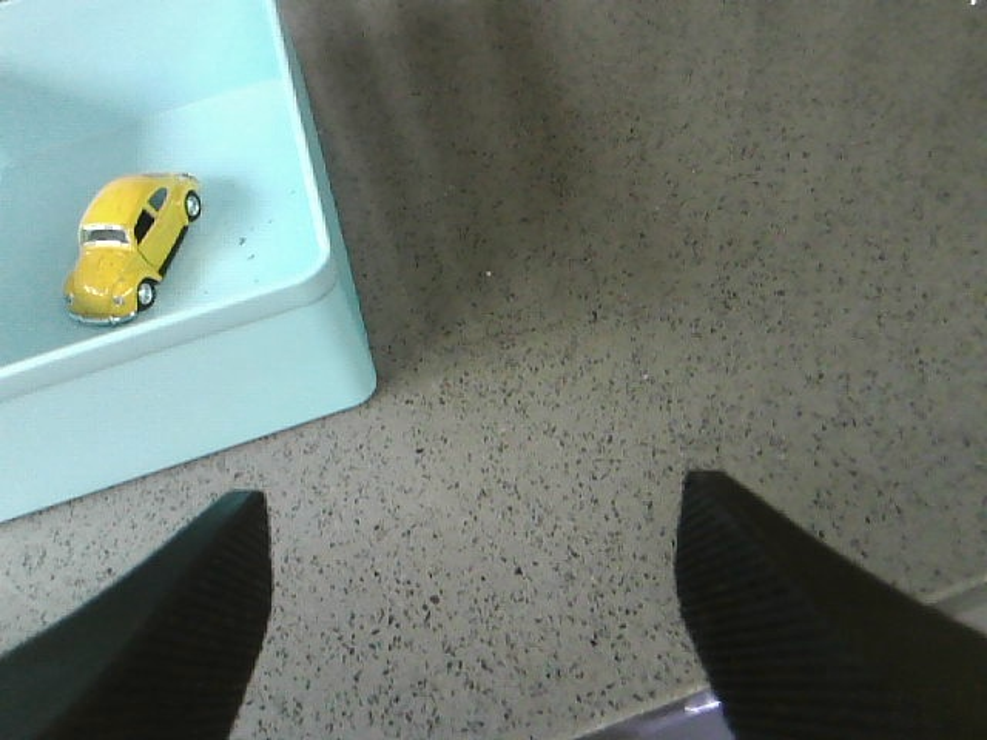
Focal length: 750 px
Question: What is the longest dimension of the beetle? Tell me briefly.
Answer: around 9.4 cm

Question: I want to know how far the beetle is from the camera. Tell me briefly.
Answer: I'd say 41.5 cm.

